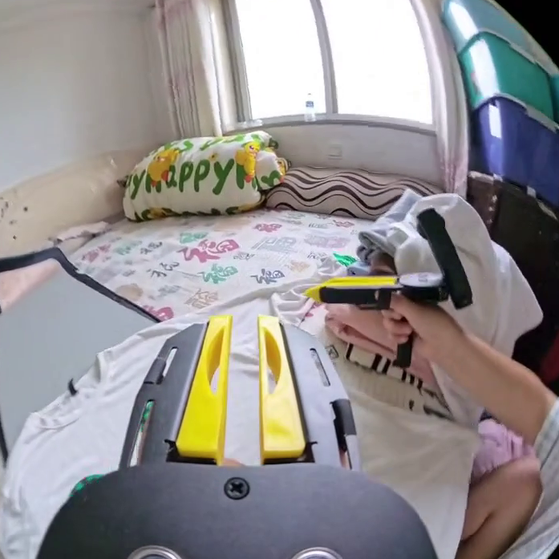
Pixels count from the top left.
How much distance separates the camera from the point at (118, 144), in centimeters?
Approx. 134.5 cm

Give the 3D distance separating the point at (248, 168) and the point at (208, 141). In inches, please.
Approx. 15.3 in

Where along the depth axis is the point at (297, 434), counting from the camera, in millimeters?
Approx. 60 mm

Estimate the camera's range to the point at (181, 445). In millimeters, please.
Approx. 50 mm

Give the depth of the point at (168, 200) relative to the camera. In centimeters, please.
Approx. 118.0 cm

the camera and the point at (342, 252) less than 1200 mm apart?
Yes

